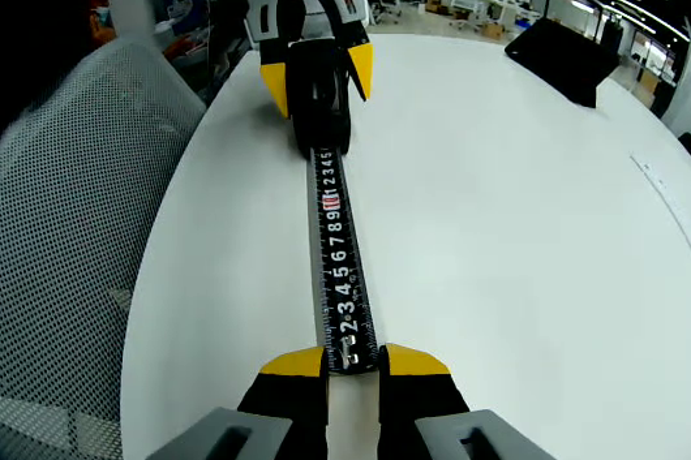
Could a parallel gripper set to 0.45 inches close around the tape measure?
Answer: No.
